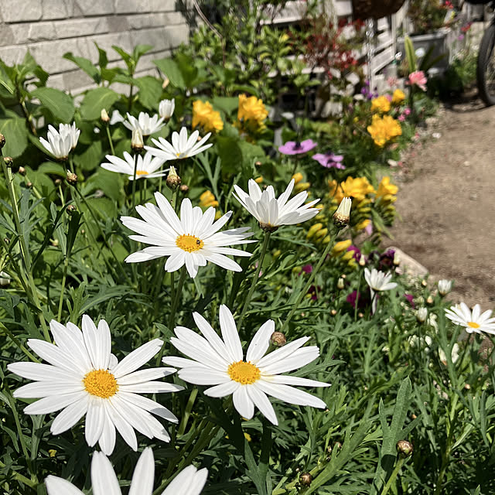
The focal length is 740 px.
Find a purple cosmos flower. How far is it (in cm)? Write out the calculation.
Location: (297, 147)
Opposite edges: (278, 150), (317, 144)
Span in the image = √((317 − 278)² + (150 − 144)²) = 39 px
Physical span ≈ 5.9 cm
Depth = focal length × physical span / span in the image = 740 × 5.9 / 39 = 111.9 cm
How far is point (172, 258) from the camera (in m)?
0.599
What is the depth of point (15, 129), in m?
1.005
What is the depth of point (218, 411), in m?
0.562
